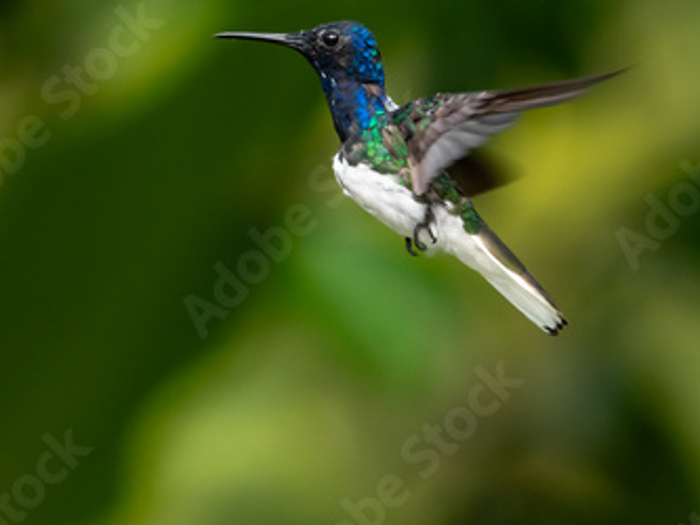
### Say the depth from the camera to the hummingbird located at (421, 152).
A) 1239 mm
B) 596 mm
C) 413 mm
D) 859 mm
C

